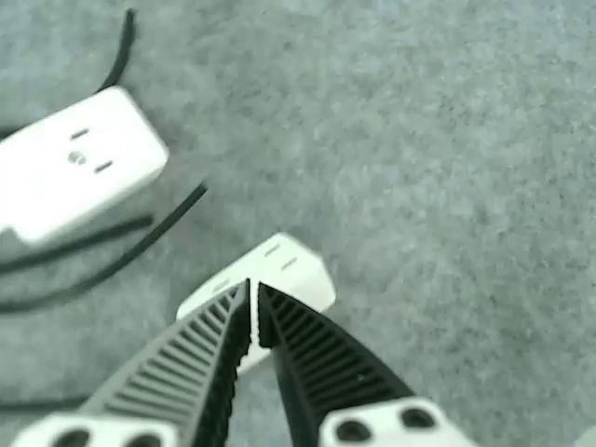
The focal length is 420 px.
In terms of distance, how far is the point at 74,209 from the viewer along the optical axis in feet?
0.410

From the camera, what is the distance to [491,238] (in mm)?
212

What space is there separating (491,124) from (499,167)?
0.024 metres

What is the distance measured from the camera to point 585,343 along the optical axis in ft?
0.742

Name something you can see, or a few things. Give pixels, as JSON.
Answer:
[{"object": "white socket block", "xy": [293, 265]}]

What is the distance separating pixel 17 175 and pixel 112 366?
6.8cm

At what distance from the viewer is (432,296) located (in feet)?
0.637

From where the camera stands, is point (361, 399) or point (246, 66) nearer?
point (361, 399)

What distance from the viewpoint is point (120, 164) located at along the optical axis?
0.133 m

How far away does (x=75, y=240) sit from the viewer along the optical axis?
0.144 m

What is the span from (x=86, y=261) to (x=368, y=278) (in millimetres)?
111

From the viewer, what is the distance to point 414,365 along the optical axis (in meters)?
0.185

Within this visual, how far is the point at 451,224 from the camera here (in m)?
0.204

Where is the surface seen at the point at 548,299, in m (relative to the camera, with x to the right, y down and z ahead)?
(0.132, 0.040, 0.221)

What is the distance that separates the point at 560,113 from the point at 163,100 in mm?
222

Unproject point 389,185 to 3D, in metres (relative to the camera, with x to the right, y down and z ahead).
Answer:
(0.043, -0.018, 0.195)

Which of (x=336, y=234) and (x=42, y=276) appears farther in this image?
(x=336, y=234)
